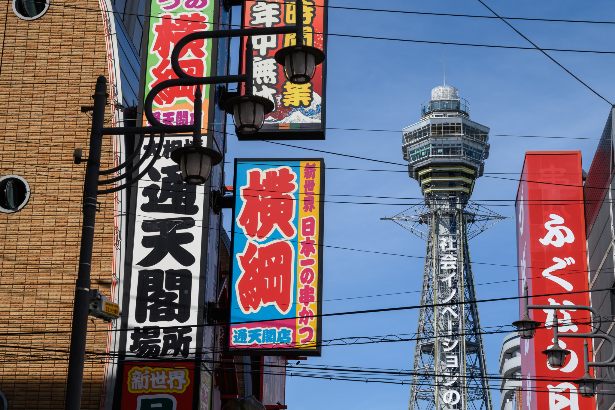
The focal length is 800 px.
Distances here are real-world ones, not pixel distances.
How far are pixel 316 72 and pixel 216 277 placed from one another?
24.7 feet

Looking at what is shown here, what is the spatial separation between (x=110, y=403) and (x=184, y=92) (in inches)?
392

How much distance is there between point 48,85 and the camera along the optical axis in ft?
88.3

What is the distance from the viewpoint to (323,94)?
85.4 feet

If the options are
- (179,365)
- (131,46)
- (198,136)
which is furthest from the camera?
(131,46)

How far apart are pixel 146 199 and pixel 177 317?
157 inches

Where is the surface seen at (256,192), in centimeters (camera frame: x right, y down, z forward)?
(-168, -41, 2647)

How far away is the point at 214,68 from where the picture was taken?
85.9ft

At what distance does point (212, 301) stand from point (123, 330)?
305cm

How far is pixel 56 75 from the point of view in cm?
2698

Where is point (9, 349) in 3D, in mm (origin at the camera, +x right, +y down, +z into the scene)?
(-9022, 4354, 24344)

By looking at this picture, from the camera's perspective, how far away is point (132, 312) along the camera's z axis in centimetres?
2425

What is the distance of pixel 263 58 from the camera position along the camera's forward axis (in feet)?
87.8

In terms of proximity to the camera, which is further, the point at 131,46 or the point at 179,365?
the point at 131,46

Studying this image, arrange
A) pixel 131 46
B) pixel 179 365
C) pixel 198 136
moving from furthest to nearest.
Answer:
1. pixel 131 46
2. pixel 179 365
3. pixel 198 136

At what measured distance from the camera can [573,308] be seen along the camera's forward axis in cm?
1947

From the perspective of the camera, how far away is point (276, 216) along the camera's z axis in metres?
26.0

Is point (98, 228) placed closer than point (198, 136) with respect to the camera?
No

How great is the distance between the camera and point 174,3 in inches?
1080

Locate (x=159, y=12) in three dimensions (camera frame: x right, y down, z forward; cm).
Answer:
(-504, -652, 2728)

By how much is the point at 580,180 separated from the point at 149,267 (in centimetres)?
1873

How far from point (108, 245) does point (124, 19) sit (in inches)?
378
